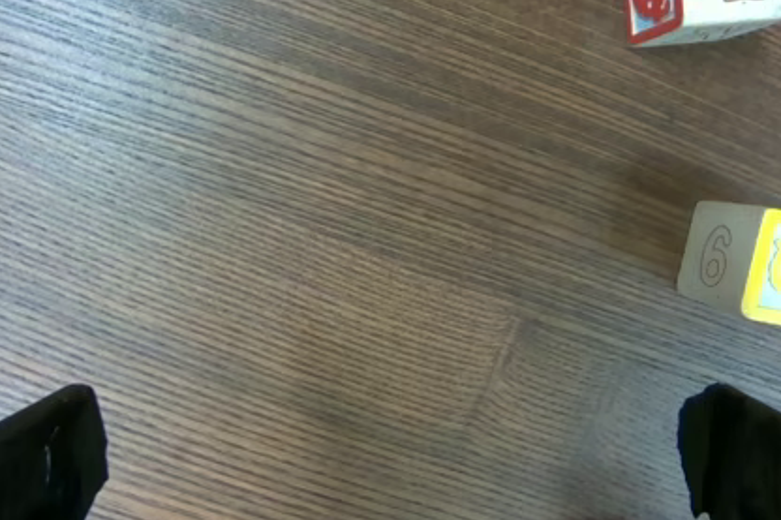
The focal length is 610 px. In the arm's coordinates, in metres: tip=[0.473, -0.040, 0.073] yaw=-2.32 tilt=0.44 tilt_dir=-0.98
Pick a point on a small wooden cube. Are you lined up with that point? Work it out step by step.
Small wooden cube: at (770, 258)
Spot straight below the gripper: (369, 309)
Gap right in the picture ≈ 0.101 m
Gap up in the picture ≈ 0.019 m
Picture right, in the arm's axes = (cos(yaw), sin(yaw)) = (cos(-2.32), sin(-2.32)) = (-0.681, -0.732)
Picture up, in the arm's axes = (-sin(yaw), cos(yaw)) = (0.732, -0.681)
Move = gap right · picture right + gap up · picture up = 0.101 · (-0.681, -0.732) + 0.019 · (0.732, -0.681) = (-0.055, -0.087) m
Goal = tip + move = (0.473, -0.040) + (-0.055, -0.087) = (0.418, -0.127) m
Length of the move = √((-0.055)² + (-0.087)²) = 0.103 m
Lined up (within 0.02 m)? 0.103 ≥ 0.02, so no
